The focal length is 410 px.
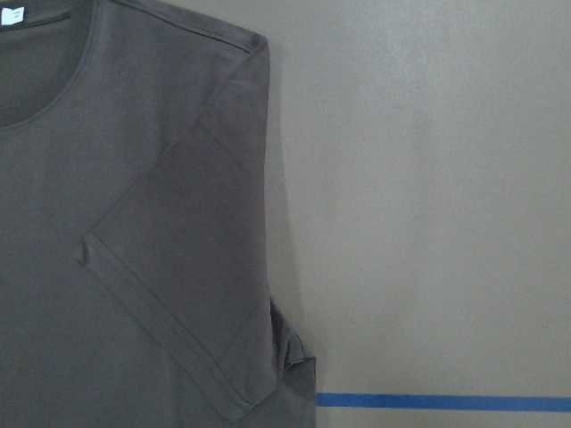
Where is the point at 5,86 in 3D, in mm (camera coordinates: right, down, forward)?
(-219, -99, 320)

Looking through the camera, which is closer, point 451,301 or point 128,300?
point 451,301

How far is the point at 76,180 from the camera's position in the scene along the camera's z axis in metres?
0.31

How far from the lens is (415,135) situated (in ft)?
0.94

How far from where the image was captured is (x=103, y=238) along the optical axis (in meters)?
0.31

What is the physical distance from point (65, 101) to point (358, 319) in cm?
27.3

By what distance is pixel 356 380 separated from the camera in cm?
29.2

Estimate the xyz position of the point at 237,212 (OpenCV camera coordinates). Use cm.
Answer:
(-3.5, 0.0, 29.4)

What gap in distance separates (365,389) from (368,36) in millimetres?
249

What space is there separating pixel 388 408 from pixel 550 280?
0.463 feet

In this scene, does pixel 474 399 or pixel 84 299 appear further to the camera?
pixel 84 299

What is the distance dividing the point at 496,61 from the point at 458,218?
11.0cm

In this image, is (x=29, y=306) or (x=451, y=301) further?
(x=29, y=306)

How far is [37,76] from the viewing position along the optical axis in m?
0.32

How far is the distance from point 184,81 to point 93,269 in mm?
156

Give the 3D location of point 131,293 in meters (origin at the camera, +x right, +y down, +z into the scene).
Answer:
(-0.115, 0.060, 0.307)

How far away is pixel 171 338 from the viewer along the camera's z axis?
11.89 inches

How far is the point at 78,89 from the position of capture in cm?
31.3

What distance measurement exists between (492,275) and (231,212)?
18.5 cm

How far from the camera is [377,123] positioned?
0.949 feet

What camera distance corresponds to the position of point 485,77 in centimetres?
28.1
